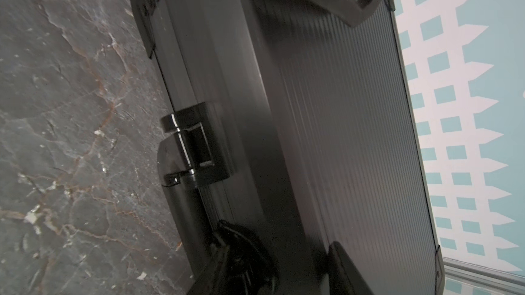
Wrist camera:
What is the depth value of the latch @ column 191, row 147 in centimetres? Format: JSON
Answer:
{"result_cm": 9.5}
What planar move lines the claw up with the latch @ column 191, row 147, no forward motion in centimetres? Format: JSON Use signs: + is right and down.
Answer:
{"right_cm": -4.0, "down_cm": -4.5}
